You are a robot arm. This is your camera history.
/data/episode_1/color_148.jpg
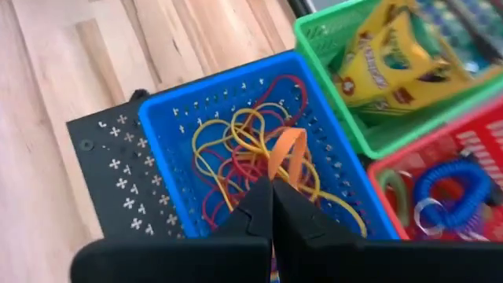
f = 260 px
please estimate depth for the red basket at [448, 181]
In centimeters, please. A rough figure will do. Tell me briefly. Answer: 20 centimeters, roughly.
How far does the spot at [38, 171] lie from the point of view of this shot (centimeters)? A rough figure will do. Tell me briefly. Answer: It's roughly 30 centimeters from the lens.
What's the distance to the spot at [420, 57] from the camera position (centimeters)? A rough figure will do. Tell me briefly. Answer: It's roughly 14 centimeters from the lens.
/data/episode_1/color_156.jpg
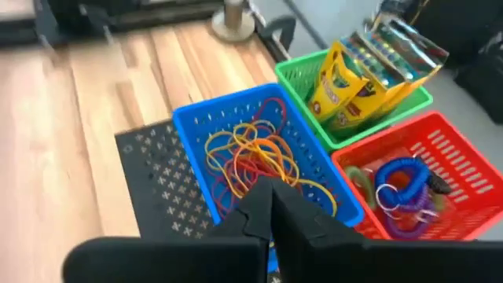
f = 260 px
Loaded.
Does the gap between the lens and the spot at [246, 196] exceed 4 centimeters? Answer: yes
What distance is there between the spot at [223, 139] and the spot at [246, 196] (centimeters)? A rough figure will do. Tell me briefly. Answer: Close to 19 centimeters.
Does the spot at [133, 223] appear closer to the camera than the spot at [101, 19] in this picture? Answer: yes
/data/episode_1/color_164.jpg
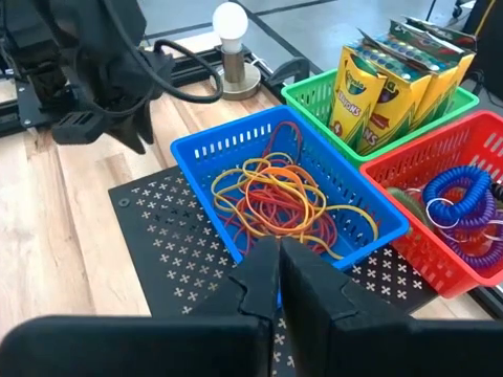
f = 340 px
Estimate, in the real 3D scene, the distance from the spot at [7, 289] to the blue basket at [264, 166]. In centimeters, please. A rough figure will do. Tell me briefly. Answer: They're about 34 centimeters apart.
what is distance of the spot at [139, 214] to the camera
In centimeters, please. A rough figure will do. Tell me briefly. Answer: Its depth is about 30 centimeters.
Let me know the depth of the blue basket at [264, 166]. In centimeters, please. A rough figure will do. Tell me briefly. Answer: About 31 centimeters.
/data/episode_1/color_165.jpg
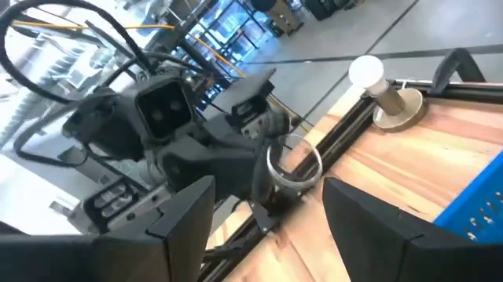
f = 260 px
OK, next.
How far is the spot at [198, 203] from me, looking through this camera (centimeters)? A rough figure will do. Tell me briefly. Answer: The camera is 8 centimeters from the spot at [198, 203].
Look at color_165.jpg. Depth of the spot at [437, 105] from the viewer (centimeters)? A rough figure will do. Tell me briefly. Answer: Somewhere near 46 centimeters.
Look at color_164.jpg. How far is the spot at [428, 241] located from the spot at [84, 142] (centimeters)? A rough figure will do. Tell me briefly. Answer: About 33 centimeters, straight-line.
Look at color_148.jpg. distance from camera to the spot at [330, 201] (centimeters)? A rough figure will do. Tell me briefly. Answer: The depth is 19 centimeters.
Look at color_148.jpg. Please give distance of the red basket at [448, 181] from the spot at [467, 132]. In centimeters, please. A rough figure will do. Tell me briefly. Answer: About 6 centimeters, straight-line.
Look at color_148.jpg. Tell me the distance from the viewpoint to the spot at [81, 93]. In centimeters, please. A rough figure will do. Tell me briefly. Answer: It's about 33 centimeters away.
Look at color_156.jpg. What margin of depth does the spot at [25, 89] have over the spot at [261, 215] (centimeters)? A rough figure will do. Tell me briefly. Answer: Looks like 37 centimeters.
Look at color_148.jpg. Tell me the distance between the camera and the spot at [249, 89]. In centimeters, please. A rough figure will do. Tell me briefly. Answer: Estimated at 18 centimeters.
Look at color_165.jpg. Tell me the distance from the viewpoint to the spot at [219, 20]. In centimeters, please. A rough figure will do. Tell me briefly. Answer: The spot at [219, 20] sits about 458 centimeters away.
